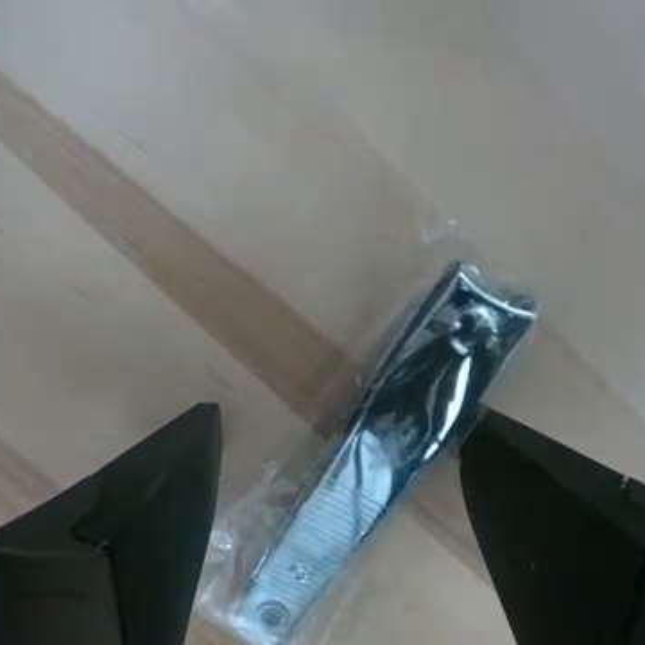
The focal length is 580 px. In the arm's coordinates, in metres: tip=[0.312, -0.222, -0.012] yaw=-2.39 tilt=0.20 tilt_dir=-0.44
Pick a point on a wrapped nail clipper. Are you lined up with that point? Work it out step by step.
Wrapped nail clipper: pixel (384, 447)
Spot straight below the gripper: (347, 429)
Error right in the picture ≈ 0.006 m
Error up in the picture ≈ 0.000 m
Picture right, in the arm's axes = (cos(yaw), sin(yaw)) = (cos(-2.39), sin(-2.39)) = (-0.731, -0.683)
Picture up, in the arm's axes = (-sin(yaw), cos(yaw)) = (0.683, -0.731)
Move = error right × picture right + error up × picture up = 0.006 × (-0.731, -0.683) + 0.000 × (0.683, -0.731) = (-0.004, -0.004) m
New position = tip + move = (0.312, -0.222) + (-0.004, -0.004) = (0.308, -0.226) m
Length of the move = √((-0.004)² + (-0.004)²) = 0.006 m
Lined up (within 0.02 m)? 0.006 < 0.02, so yes
